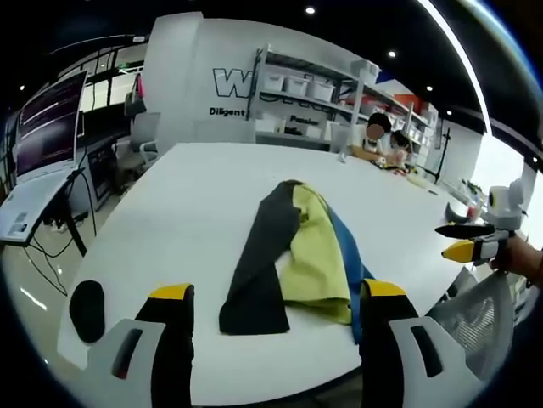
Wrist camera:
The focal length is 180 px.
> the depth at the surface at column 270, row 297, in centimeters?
22.7
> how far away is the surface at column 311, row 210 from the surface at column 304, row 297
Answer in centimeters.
22.6
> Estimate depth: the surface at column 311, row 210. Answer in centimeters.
40.6
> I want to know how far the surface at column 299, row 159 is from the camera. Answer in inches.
37.1
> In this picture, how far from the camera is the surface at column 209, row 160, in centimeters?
72.2
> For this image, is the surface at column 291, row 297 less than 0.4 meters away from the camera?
Yes
